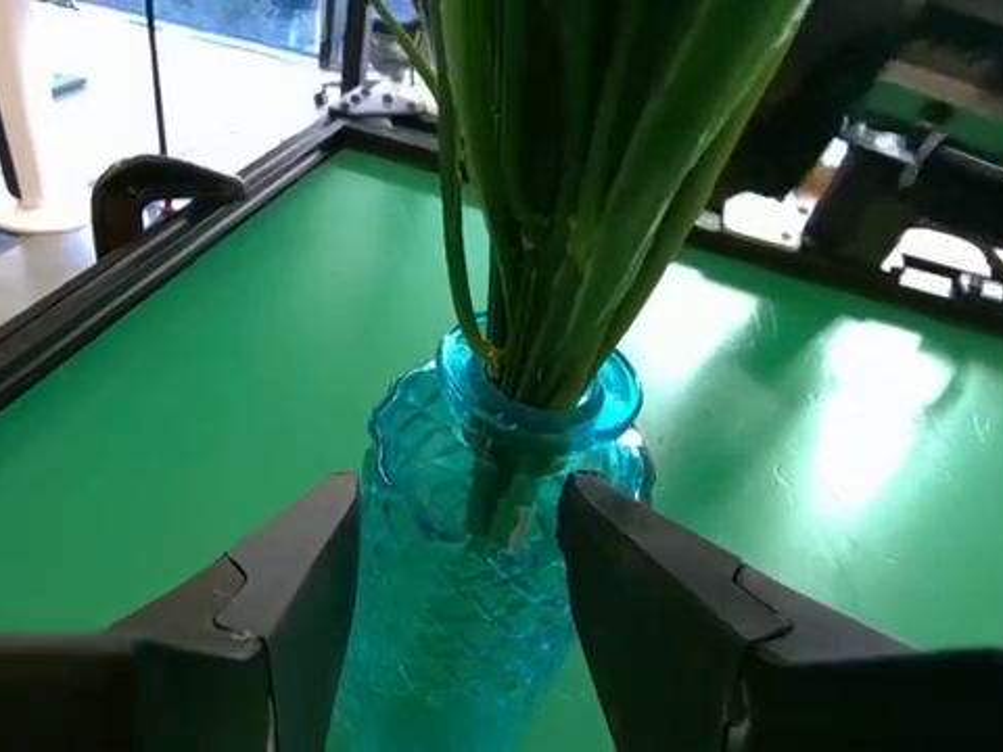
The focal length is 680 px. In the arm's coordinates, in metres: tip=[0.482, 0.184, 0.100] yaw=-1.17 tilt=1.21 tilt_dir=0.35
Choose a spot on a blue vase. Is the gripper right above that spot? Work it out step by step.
Blue vase: pixel (492, 523)
Spot straight below the gripper: (466, 500)
Error right in the picture ~ 0.003 m
Error up in the picture ~ -0.006 m
Picture right, in the arm's axes = (cos(yaw), sin(yaw)) = (cos(-1.17), sin(-1.17)) = (0.390, -0.921)
Picture up, in the arm's axes = (-sin(yaw), cos(yaw)) = (0.921, 0.390)
Move = error right * picture right + error up * picture up = 0.003 * (0.390, -0.921) + (-0.006) * (0.921, 0.390) = (-0.004, -0.005) m
Goal = tip + move = (0.482, 0.184) + (-0.004, -0.005) = (0.478, 0.179) m
Distance to move = sqrt((-0.004)**2 + (-0.005)**2) = 0.006 m
Lined up (within 0.02 m)? 0.006 < 0.02, so yes
